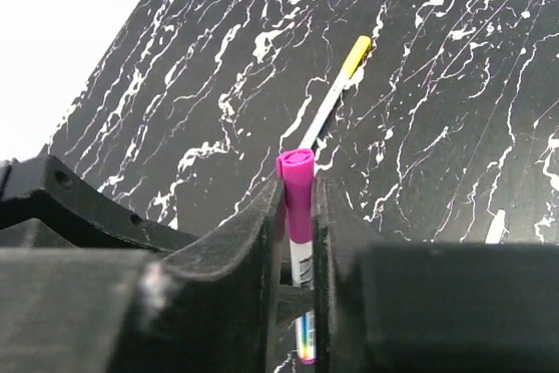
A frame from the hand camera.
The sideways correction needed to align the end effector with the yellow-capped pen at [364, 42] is five centimetres right.
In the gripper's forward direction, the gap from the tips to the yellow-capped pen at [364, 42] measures twenty-two centimetres.
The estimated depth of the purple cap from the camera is fourteen centimetres.
